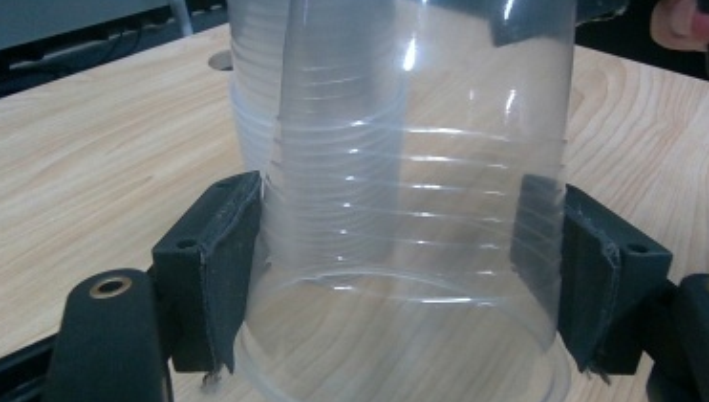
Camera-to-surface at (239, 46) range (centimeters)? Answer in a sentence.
It's roughly 13.3 centimetres from the lens.
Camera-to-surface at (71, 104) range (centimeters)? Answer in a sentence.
It's roughly 33.2 centimetres from the lens.
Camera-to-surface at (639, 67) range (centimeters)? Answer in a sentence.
It's roughly 38.1 centimetres from the lens.
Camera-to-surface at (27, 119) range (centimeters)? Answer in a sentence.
It's roughly 31.6 centimetres from the lens.
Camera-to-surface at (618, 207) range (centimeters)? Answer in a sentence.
It's roughly 24.5 centimetres from the lens.
